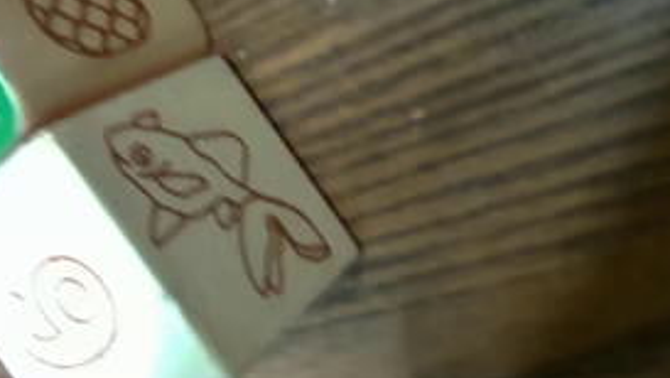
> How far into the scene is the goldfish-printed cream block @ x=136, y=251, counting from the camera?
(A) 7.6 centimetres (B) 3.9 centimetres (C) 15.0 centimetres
A
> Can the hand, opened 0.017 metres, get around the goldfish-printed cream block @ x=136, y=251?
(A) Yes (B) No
B
